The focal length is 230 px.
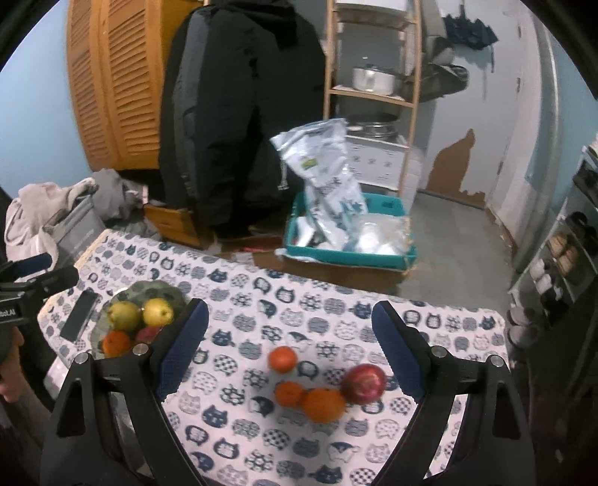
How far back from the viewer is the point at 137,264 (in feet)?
1.67

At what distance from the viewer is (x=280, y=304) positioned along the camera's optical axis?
0.43 m

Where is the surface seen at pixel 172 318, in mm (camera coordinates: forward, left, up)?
(377, 218, -143)

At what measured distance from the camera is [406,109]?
30.60 inches

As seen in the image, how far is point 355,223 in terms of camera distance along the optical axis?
598mm

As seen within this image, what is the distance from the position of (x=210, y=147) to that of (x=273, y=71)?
0.27 metres

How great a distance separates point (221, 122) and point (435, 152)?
1416 mm

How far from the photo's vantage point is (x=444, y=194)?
1.43 m

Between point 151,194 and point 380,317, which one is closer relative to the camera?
point 380,317

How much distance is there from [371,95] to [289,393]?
788 millimetres

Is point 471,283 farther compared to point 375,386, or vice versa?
point 471,283

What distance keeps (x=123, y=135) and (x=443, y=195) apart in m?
1.99

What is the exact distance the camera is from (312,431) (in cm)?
26.1

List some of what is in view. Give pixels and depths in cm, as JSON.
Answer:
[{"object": "larger orange fruit", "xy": [323, 405], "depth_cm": 25.5}, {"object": "red apple", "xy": [363, 378], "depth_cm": 27.9}, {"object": "cat-print cloth", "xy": [243, 299], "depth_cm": 42.1}]

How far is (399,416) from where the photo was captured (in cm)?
26.5

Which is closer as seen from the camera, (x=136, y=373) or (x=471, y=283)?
(x=136, y=373)

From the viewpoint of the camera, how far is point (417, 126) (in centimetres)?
83.3

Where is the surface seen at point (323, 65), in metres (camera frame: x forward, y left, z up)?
(0.654, -0.126, 0.639)
